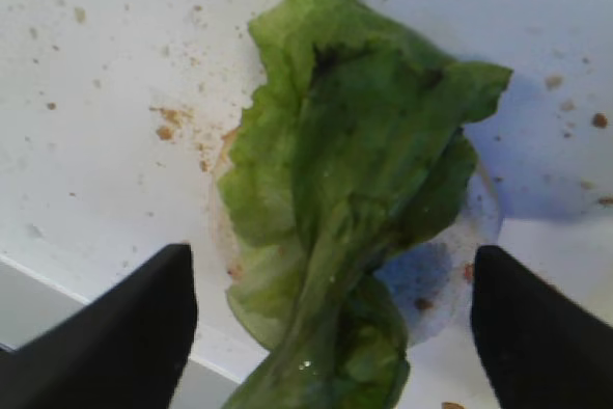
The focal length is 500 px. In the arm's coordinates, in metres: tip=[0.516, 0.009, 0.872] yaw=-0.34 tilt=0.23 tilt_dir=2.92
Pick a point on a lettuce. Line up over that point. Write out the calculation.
Lettuce: pixel (353, 212)
Spot straight below the gripper: (334, 284)
Offset right in the image ~ 0.004 m
Offset up in the image ~ 0.021 m
Image right, in the arm's axes = (cos(yaw), sin(yaw)) = (cos(-0.34), sin(-0.34)) = (0.943, -0.333)
Image up, in the arm's axes = (-sin(yaw), cos(yaw)) = (0.333, 0.943)
Move = offset right * image right + offset up * image up = 0.004 * (0.943, -0.333) + 0.021 * (0.333, 0.943) = (0.011, 0.018) m
Goal = tip + move = (0.516, 0.009) + (0.011, 0.018) = (0.527, 0.027) m
Length of the move = sqrt(0.011**2 + 0.018**2) = 0.021 m
Lined up already (within 0.02 m)? 0.021 >= 0.02, so no
